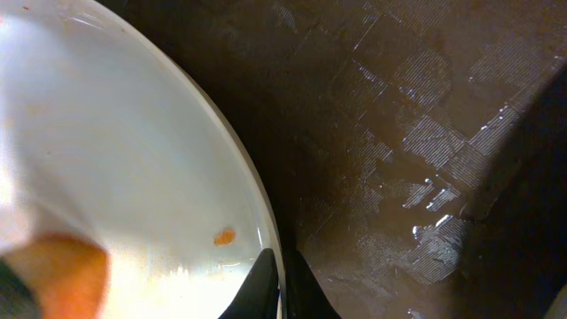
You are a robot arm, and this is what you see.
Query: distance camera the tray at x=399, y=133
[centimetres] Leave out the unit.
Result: 8.0
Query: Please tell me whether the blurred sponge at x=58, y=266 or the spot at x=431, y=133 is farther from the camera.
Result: blurred sponge at x=58, y=266
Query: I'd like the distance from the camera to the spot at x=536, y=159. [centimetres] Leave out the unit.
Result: 7.2
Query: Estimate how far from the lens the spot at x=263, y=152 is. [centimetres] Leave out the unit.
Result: 9.3
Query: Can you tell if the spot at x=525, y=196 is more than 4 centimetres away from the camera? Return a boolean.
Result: True
